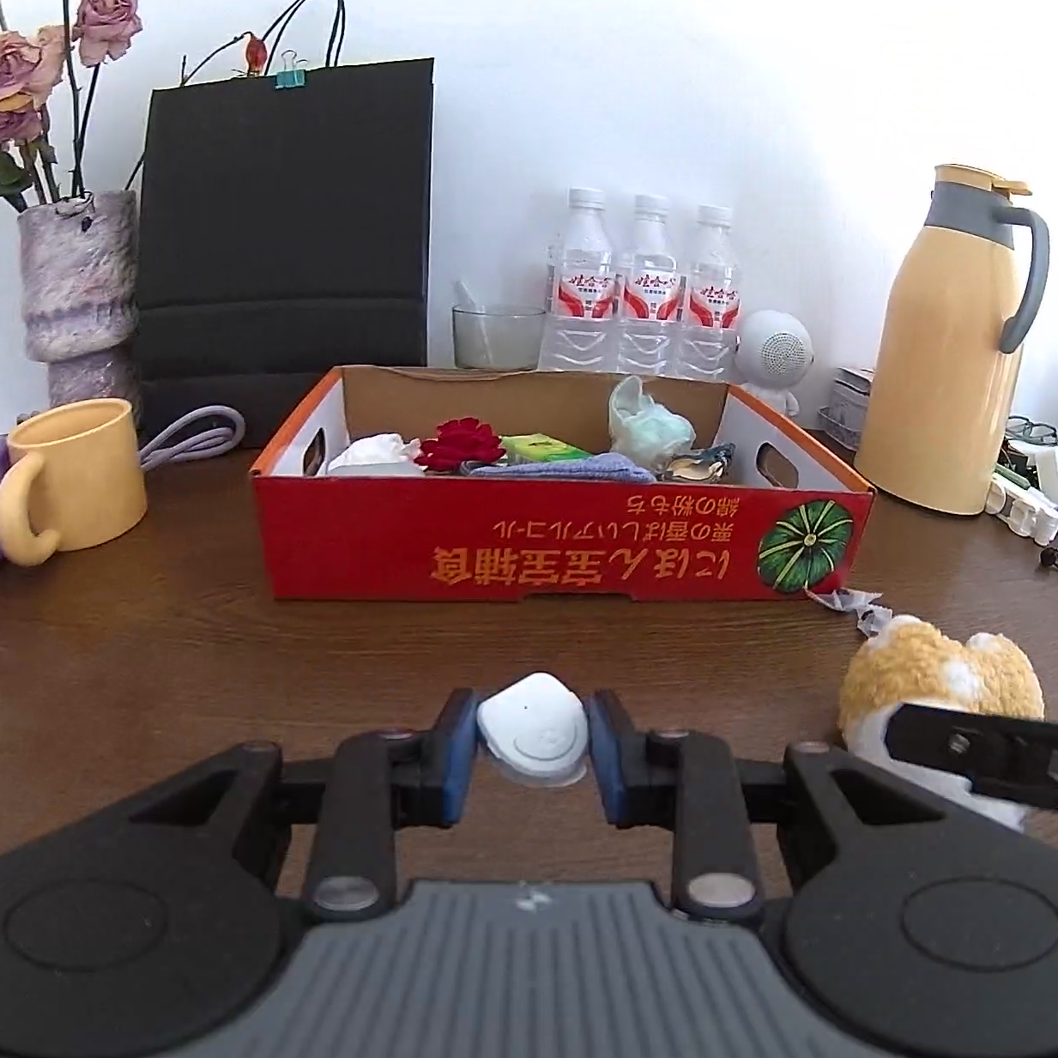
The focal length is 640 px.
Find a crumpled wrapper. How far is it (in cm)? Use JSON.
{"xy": [856, 608], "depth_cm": 34.2}
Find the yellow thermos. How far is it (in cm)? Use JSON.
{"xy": [950, 351], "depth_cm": 44.5}
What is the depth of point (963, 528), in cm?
47.6
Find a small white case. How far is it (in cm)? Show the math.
Pixel: (534, 732)
Endpoints: (493, 759), (584, 713)
Size in the image = √((584 − 493)² + (759 − 713)²) = 102 px
Real size ≈ 2.2 cm
Depth = focal length × real size / size in the image = 640 × 2.2 / 102 = 13.8 cm
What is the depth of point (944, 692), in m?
0.200
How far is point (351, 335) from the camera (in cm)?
49.0
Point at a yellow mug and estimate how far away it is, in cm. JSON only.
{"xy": [76, 480], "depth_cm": 32.9}
